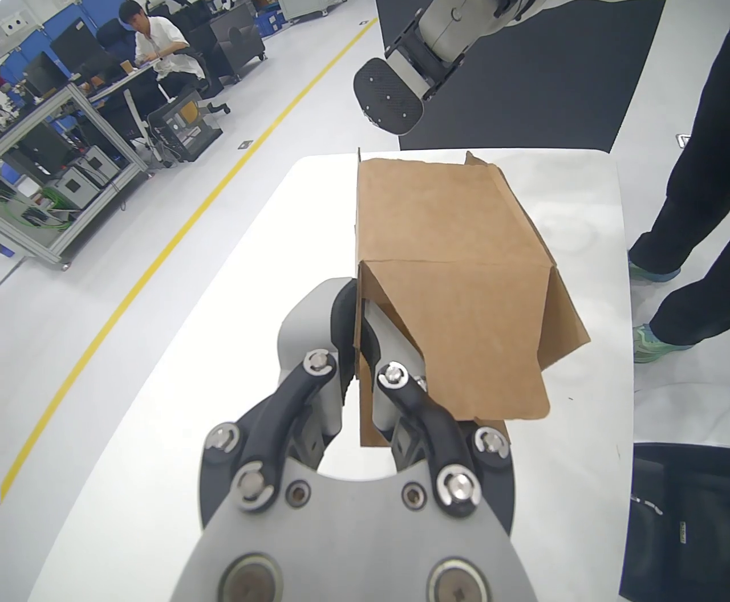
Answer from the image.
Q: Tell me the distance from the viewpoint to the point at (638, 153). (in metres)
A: 1.204 metres.
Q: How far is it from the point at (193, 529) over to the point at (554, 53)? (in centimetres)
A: 124.1 centimetres.
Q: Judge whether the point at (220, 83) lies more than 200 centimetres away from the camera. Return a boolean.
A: True
